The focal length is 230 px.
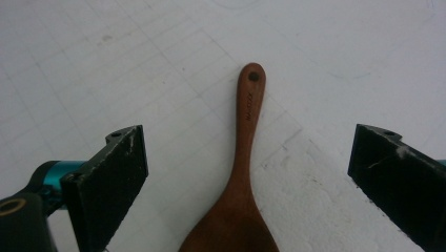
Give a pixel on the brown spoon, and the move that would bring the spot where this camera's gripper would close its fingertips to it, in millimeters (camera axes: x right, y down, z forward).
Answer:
[242, 178], offset (4, 30, 45)

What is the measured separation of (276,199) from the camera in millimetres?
166

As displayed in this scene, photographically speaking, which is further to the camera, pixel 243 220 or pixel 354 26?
pixel 354 26

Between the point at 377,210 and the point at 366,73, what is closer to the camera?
the point at 377,210

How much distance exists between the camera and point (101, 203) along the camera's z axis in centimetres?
6.6

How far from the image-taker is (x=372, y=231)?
0.525 ft

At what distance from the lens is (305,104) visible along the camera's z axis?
197 millimetres

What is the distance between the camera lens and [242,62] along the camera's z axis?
0.21m

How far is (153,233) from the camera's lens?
0.15 m

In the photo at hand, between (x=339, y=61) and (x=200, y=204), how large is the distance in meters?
0.18

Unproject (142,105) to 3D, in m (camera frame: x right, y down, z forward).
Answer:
(-0.068, -0.017, 0.192)

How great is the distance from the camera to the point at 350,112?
196mm

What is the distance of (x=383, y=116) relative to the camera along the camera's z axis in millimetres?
196

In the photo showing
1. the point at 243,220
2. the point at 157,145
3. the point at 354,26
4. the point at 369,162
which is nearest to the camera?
the point at 369,162

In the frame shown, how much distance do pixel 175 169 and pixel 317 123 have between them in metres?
0.12

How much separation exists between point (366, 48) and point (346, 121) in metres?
0.09

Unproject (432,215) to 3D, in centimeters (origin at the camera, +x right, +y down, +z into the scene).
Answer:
(5.8, 2.5, 6.3)
